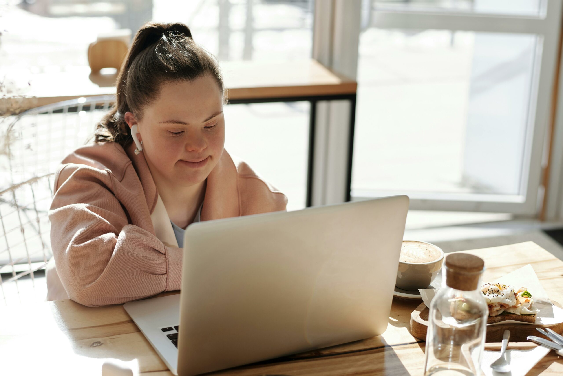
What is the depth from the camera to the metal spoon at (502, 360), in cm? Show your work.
Opposite edges: (504, 330), (504, 372)
True size across the view: about 6.2 cm
Apparent size = 372 - 330 = 42 px
Focal length: about 1180 px
Distance = focal length * true size / apparent size = 1180 * 6.2 / 42 = 174.2 cm
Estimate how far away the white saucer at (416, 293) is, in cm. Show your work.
Opposite edges: (393, 296), (441, 279)
True size across the view: about 8.4 cm
Apparent size = sqrt((441 - 393)^2 + (296 - 279)^2) = 51 px
Distance = focal length * true size / apparent size = 1180 * 8.4 / 51 = 194.4 cm
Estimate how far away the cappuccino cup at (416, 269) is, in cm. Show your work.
Opposite edges: (416, 241), (416, 290)
True size across the view: about 8.3 cm
Apparent size = 290 - 241 = 49 px
Distance = focal length * true size / apparent size = 1180 * 8.3 / 49 = 199.9 cm
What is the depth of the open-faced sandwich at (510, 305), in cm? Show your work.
Opposite edges: (488, 309), (538, 310)
True size across the view: about 7.8 cm
Apparent size = sqrt((538 - 488)^2 + (310 - 309)^2) = 50 px
Distance = focal length * true size / apparent size = 1180 * 7.8 / 50 = 184.1 cm
